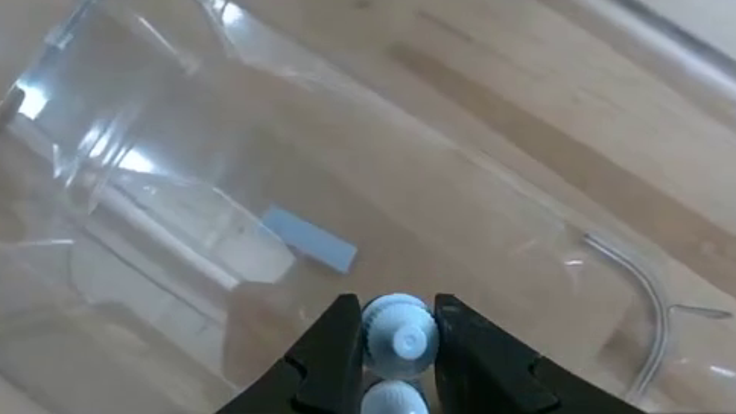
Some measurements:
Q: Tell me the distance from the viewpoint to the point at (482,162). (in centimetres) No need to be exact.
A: Its depth is about 16 centimetres.
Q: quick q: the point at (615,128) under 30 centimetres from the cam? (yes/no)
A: yes
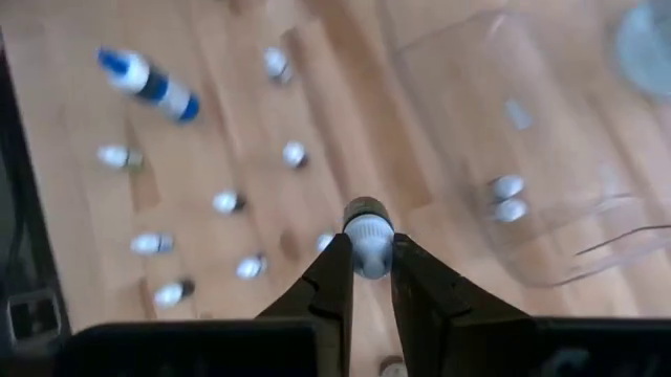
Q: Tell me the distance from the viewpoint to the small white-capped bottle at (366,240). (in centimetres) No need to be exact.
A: Its depth is about 11 centimetres.
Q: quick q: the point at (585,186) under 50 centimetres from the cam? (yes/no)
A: yes
